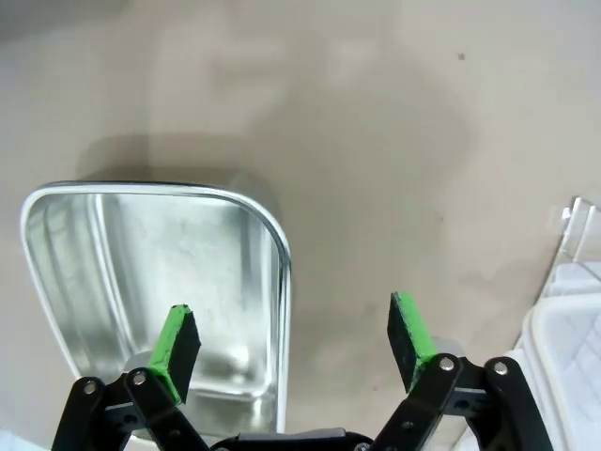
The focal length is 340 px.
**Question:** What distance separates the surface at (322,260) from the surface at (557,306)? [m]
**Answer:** about 0.137 meters

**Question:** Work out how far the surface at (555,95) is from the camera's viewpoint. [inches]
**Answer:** about 5.5 inches

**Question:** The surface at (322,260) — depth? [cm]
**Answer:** about 17.8 centimeters

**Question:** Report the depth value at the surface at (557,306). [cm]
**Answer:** about 15.0 centimeters

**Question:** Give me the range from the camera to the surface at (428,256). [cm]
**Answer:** about 17.7 centimeters

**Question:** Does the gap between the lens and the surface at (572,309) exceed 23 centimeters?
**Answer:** no

